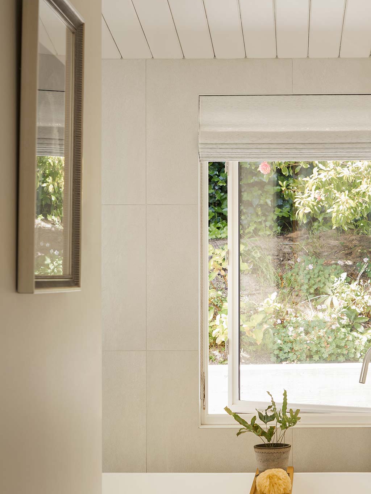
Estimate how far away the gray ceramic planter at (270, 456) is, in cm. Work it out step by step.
Endpoints: (253, 447), (291, 447)
Physical size ≈ 16.6 cm
Apparent size = 291 − 253 = 38 px
Focal length ≈ 720 px
Distance = focal length × physical size ÷ apparent size = 720 × 16.6 ÷ 38 = 314.5 cm
